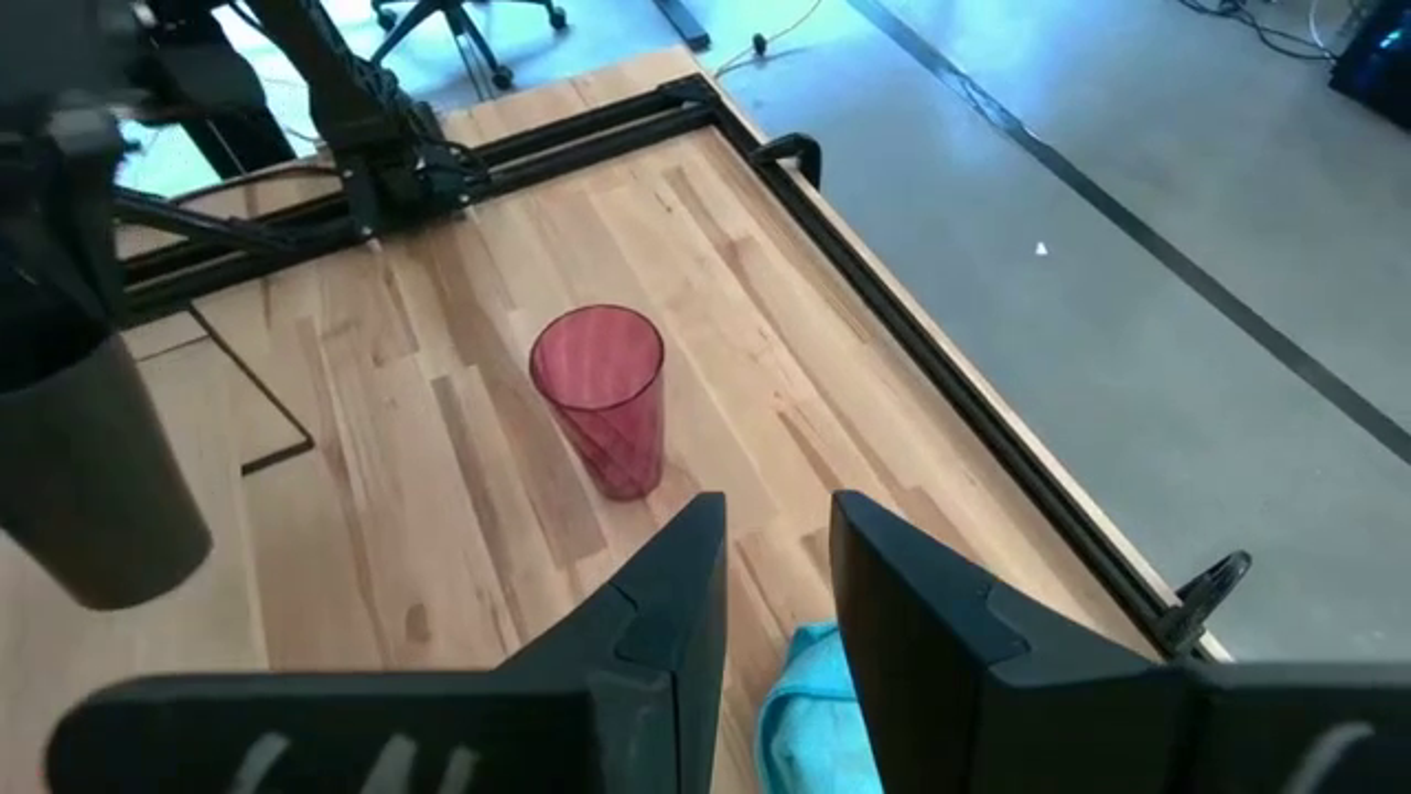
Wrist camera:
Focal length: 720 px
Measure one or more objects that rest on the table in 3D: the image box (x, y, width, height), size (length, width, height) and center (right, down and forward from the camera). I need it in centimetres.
- pink plastic cup: [529, 304, 135, 197]; [8.9, 8.2, 15.4]; [-6.9, 1.7, 55.0] cm

